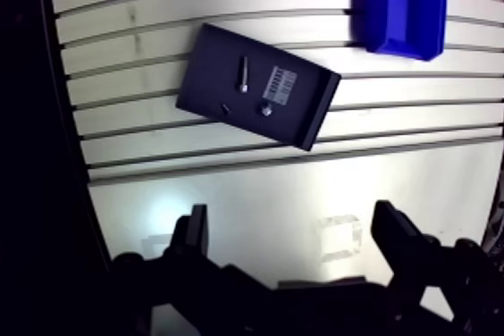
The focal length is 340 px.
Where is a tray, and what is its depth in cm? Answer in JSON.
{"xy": [212, 63], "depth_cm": 47.2}
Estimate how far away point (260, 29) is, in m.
0.460
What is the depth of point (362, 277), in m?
0.637
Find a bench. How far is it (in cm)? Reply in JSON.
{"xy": [256, 192], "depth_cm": 55.2}
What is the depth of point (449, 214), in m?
0.589
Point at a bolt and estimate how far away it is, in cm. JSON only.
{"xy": [244, 74], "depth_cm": 47.0}
